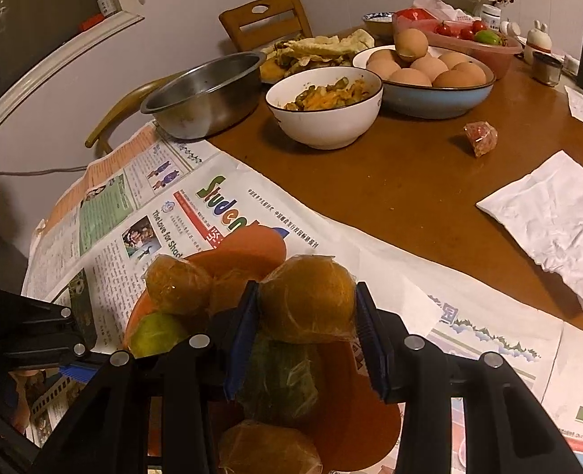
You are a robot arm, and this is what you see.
The offset in depth of the spot at (136, 96) relative to the spot at (287, 162) is 21.1in.
Comparing the spot at (507, 94) with the spot at (241, 216), the nearer to the camera is the spot at (241, 216).
A string stretched from the spot at (136, 96) to the spot at (304, 370) would measure 42.1in.
The spot at (241, 216) lies at a distance from the spot at (172, 283) of about 3.7in.
From the viewpoint of this photo, the spot at (170, 65) is 34.7in away.
